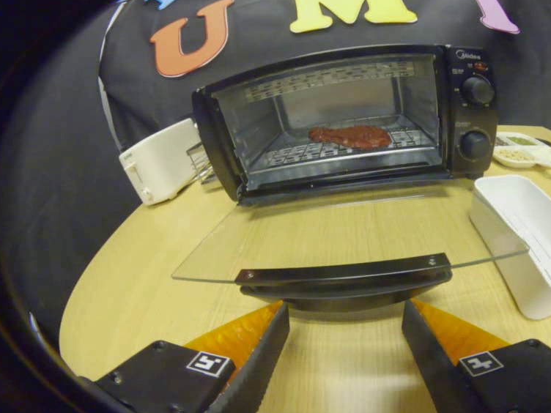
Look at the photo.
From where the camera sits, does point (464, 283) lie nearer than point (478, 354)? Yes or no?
no
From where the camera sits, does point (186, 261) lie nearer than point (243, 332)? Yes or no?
no
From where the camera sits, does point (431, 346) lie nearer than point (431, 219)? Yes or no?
yes
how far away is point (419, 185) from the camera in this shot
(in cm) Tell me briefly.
The camera is 25.5 centimeters from point (419, 185).
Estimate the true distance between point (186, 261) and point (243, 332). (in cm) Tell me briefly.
I get 18.7 centimeters.
